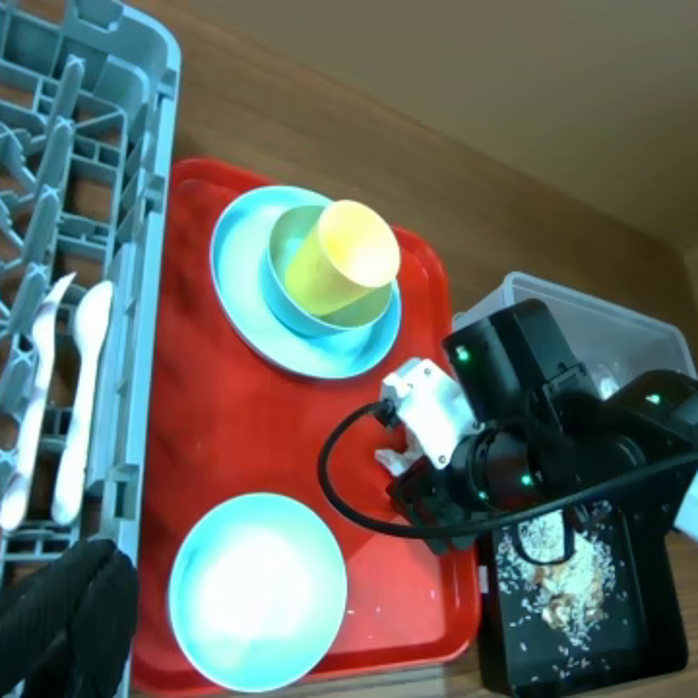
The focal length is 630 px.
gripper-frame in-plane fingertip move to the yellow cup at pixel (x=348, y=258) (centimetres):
left: 6.8, down: 7.7
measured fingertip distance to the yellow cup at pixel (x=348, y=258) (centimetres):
40.4
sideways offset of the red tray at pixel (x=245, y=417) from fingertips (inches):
left: 5.7
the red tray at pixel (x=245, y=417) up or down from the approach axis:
down
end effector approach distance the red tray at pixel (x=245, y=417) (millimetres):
336
